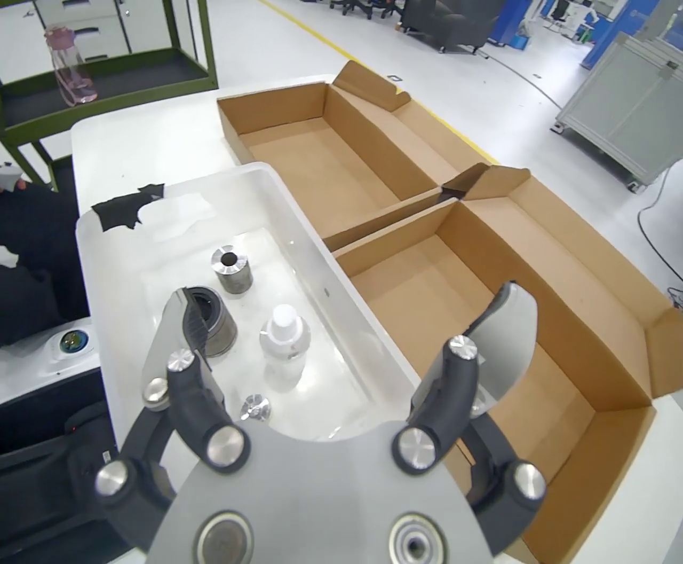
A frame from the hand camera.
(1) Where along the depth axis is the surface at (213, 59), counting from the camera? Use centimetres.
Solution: roughly 81.7 cm
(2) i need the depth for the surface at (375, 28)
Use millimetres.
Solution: roughly 2790 mm
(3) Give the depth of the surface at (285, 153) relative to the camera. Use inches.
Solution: roughly 17.6 in
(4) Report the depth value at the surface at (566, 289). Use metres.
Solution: roughly 0.298 m
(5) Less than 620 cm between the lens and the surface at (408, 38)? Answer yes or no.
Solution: yes
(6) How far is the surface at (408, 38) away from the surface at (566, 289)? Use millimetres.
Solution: roughly 3693 mm
